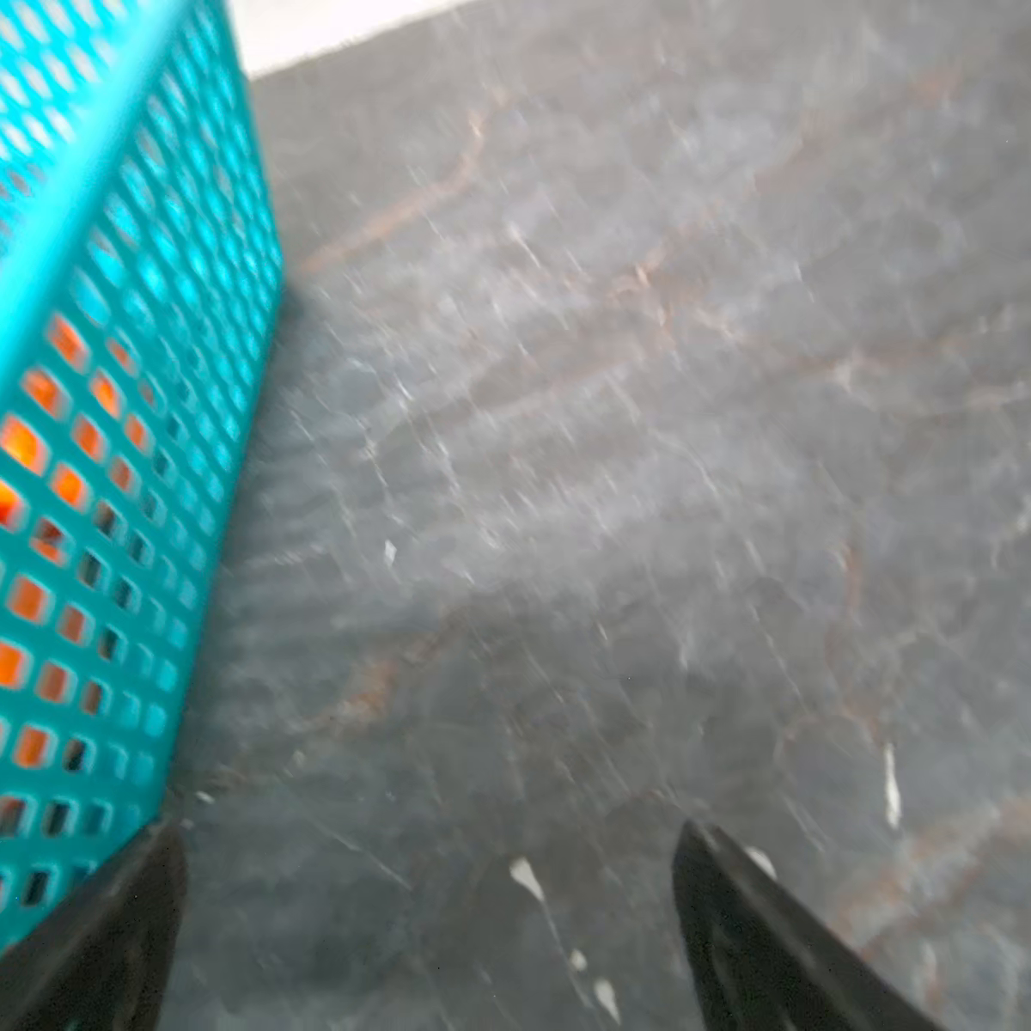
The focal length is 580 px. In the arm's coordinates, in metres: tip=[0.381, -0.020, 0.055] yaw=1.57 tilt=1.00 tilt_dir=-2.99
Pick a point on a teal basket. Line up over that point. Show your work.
Teal basket: at (40, 126)
Where the gripper would land: (487, 852)
Error right in the image: about -0.144 m
Error up in the image: about 0.215 m
Image right, in the arm's axes = (cos(yaw), sin(yaw)) = (cos(1.57), sin(1.57)) = (0.001, 1.000)
Image up, in the arm's axes = (-sin(yaw), cos(yaw)) = (-1.000, 0.001)
Move = error right * image right + error up * image up = -0.144 * (0.001, 1.000) + 0.215 * (-1.000, 0.001) = (-0.215, -0.144) m
New position = tip + move = (0.381, -0.020) + (-0.215, -0.144) = (0.166, -0.164) m
Distance to move = sqrt((-0.215)^2 + (-0.144)^2) = 0.259 m
Lined up already (within 0.02 m)? 0.259 >= 0.02, so no
